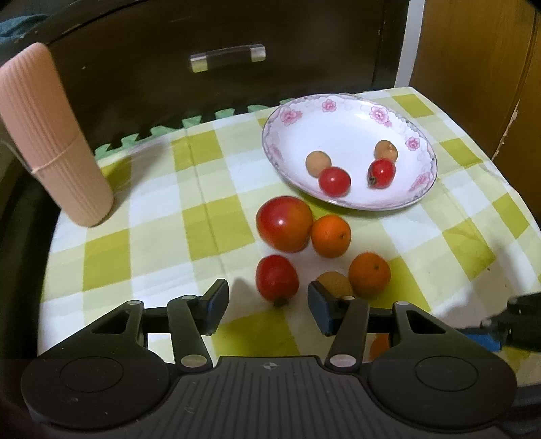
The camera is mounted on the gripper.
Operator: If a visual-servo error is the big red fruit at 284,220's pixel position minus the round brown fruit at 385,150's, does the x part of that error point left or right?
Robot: Left
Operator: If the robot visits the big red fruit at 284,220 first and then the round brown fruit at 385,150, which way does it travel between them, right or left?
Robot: Right
